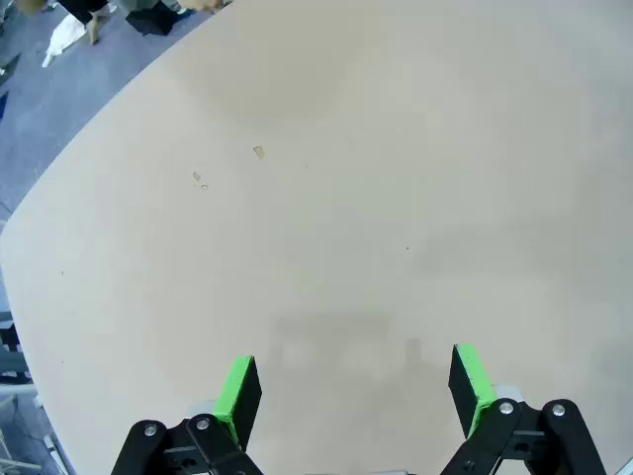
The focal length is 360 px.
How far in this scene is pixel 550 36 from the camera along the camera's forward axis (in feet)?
0.790

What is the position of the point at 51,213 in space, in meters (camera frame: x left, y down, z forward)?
(0.300, -0.033, 0.327)

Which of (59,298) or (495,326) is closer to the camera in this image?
(495,326)

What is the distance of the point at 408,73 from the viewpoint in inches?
10.32

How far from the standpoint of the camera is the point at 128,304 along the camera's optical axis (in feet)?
0.929

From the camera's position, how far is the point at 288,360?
0.806 ft

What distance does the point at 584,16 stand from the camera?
0.772 ft

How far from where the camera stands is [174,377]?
26.2 centimetres

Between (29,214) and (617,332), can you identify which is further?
(29,214)

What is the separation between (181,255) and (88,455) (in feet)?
0.818

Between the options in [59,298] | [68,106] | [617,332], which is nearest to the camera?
[617,332]

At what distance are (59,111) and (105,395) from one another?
2.036m

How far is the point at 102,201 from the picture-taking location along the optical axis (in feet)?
1.012

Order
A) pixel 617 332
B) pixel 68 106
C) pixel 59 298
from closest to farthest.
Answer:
pixel 617 332
pixel 59 298
pixel 68 106

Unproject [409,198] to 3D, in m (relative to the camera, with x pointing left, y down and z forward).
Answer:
(-0.066, -0.031, 0.246)

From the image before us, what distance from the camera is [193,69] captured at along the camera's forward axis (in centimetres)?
30.9

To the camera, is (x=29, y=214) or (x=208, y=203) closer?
(x=208, y=203)

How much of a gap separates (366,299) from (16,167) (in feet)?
7.885

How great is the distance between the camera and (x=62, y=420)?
28.5 cm

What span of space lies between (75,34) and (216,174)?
7.806 ft

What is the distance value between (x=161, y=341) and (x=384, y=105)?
26.2 cm

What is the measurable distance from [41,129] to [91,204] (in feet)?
6.641

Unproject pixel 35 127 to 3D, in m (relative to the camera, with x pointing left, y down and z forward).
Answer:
(1.734, -0.707, 1.630)
